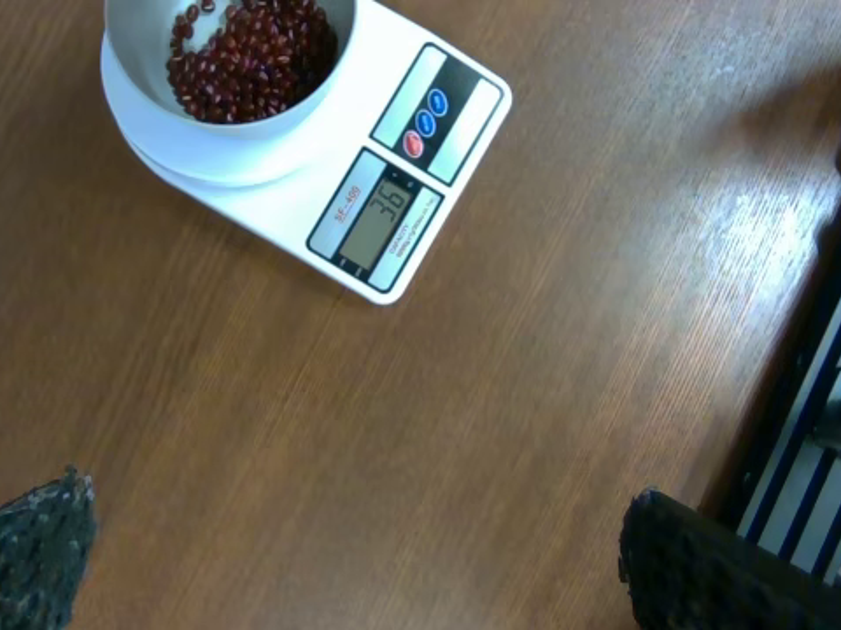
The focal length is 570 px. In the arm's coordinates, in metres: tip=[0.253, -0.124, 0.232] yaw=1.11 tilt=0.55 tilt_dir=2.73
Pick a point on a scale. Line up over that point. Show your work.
Scale: pixel (340, 189)
Spot straight below the gripper: (377, 409)
Error right in the picture ≈ -0.021 m
Error up in the picture ≈ 0.126 m
Picture right, in the arm's axes = (cos(yaw), sin(yaw)) = (cos(1.11), sin(1.11)) = (0.445, 0.896)
Picture up, in the arm's axes = (-sin(yaw), cos(yaw)) = (-0.896, 0.445)
Move = error right · picture right + error up · picture up = -0.021 · (0.445, 0.896) + 0.126 · (-0.896, 0.445) = (-0.122, 0.037) m
Target = tip + move = (0.253, -0.124) + (-0.122, 0.037) = (0.131, -0.087) m
Distance to move = √((-0.122)² + 0.037²) = 0.127 m
Lined up to begin with (within 0.02 m)? 0.127 ≥ 0.02, so no
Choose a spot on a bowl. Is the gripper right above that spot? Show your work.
Bowl: pixel (134, 37)
Spot straight below the gripper: (377, 409)
Error right in the picture ≈ -0.125 m
Error up in the picture ≈ 0.190 m
Picture right, in the arm's axes = (cos(yaw), sin(yaw)) = (cos(1.11), sin(1.11)) = (0.445, 0.896)
Picture up, in the arm's axes = (-sin(yaw), cos(yaw)) = (-0.896, 0.445)
Move = error right · picture right + error up · picture up = -0.125 · (0.445, 0.896) + 0.190 · (-0.896, 0.445) = (-0.226, -0.027) m
Target = tip + move = (0.253, -0.124) + (-0.226, -0.027) = (0.027, -0.151) m
Distance to move = √((-0.226)² + (-0.027)²) = 0.228 m
Lined up (within 0.02 m)? 0.228 ≥ 0.02, so no
